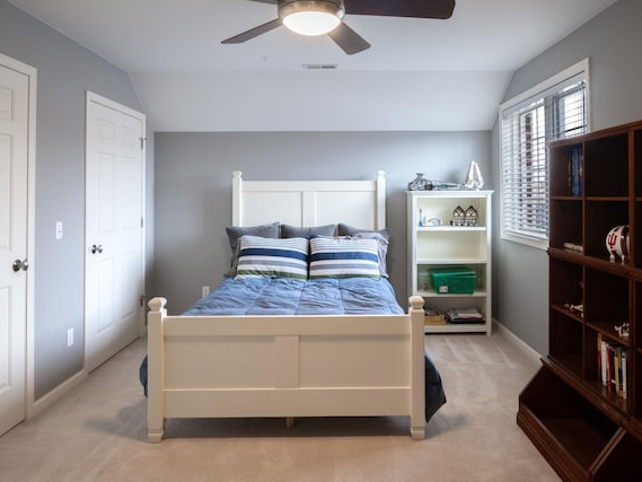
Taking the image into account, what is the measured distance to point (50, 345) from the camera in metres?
3.12

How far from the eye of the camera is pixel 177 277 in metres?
4.82

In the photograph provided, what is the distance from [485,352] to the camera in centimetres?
396

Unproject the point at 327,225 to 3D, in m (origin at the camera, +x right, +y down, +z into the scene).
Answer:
(0.06, -0.15, 4.63)

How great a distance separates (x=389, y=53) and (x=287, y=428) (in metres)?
2.69

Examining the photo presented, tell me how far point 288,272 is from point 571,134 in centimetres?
224

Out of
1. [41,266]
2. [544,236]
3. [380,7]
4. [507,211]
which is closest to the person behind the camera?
[380,7]

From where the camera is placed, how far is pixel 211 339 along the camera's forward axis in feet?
8.17

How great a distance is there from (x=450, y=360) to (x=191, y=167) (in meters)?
2.91

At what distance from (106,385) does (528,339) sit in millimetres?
3112

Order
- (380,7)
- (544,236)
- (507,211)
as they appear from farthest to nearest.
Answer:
1. (507,211)
2. (544,236)
3. (380,7)

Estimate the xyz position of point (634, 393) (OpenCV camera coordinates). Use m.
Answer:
(1.20, 0.58, 1.90)

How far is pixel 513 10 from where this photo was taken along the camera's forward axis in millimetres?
2860

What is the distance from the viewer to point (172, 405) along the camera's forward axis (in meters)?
2.51

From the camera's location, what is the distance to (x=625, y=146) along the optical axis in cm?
232

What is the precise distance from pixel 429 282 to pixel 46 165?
3.28 metres

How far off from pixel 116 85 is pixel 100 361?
2.16 metres

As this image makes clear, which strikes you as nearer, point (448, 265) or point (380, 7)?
point (380, 7)

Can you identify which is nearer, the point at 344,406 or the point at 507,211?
the point at 344,406

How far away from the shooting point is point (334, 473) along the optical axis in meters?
2.21

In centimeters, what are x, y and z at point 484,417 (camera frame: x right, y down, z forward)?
(91, 98, 278)

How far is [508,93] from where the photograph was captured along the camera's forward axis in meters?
4.32

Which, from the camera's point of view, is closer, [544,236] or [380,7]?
[380,7]
